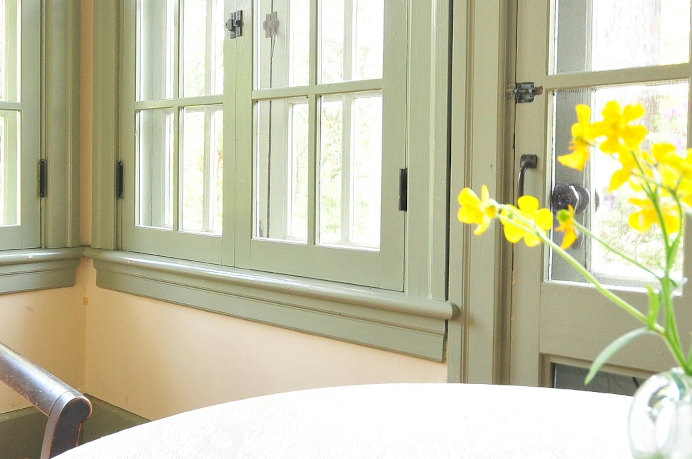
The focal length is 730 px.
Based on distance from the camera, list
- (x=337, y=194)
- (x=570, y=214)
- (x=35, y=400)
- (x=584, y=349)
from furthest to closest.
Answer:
(x=337, y=194) → (x=584, y=349) → (x=35, y=400) → (x=570, y=214)

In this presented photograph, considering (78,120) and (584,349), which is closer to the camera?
(584,349)

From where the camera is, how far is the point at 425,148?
1.58 m

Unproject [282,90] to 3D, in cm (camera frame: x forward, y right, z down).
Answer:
(183, -17, -36)

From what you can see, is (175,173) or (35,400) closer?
(35,400)

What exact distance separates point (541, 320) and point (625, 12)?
601mm

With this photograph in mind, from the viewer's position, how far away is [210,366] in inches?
80.0

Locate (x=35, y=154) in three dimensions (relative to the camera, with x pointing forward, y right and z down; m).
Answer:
(2.20, -0.99, -0.24)

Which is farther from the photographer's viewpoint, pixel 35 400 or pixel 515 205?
pixel 515 205

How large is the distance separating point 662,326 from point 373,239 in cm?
120

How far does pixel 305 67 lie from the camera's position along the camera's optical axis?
1810 millimetres

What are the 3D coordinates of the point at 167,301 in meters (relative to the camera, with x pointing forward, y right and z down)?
(2.13, -0.54, 0.21)

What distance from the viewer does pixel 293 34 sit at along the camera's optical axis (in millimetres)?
1837

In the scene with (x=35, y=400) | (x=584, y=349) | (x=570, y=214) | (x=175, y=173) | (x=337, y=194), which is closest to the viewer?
(x=570, y=214)

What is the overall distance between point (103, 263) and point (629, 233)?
1.55 m

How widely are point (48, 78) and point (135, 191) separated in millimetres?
467

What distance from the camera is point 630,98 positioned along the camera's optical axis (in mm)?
1428

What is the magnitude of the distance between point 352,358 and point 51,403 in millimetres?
903

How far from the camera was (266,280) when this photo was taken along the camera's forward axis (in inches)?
73.1

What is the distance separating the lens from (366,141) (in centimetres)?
173

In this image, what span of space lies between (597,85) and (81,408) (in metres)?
1.05

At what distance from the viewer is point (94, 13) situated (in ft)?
7.38

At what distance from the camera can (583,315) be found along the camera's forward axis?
143cm
